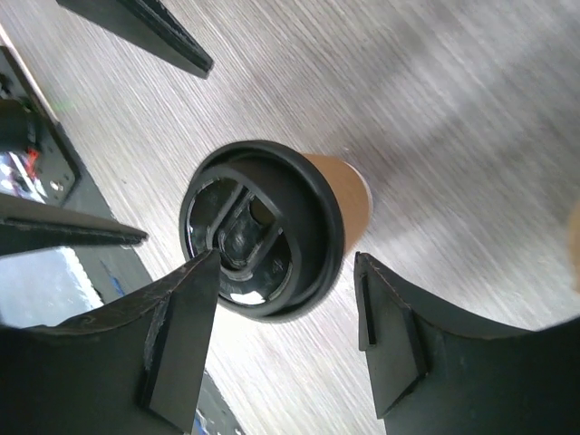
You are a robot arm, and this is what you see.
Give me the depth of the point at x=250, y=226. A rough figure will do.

The point at x=250, y=226 sits about 16 centimetres away.

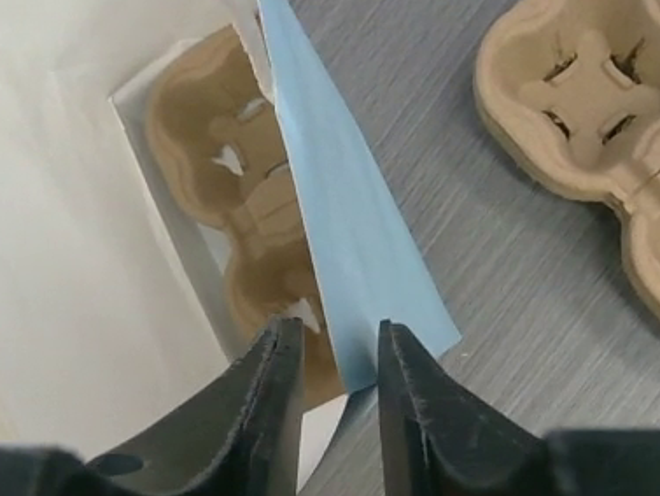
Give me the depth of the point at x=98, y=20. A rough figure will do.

The point at x=98, y=20 sits about 34 centimetres away.

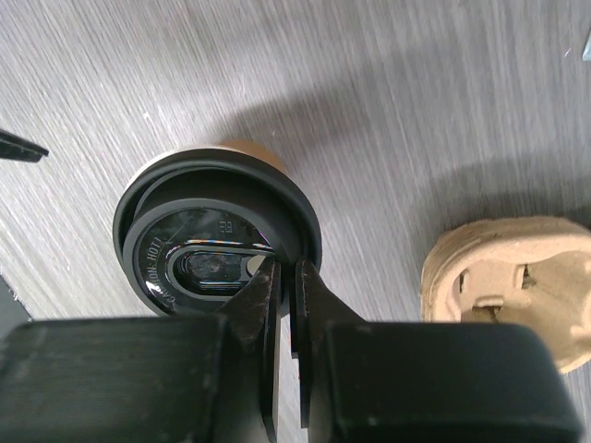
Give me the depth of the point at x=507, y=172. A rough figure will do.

The point at x=507, y=172 sits about 25 centimetres away.

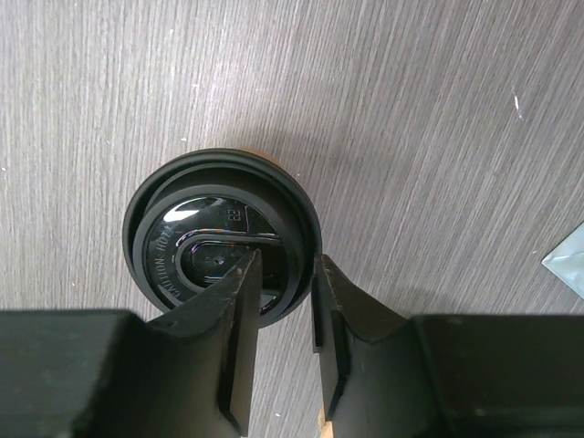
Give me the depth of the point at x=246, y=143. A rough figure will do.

The point at x=246, y=143 sits about 23 centimetres away.

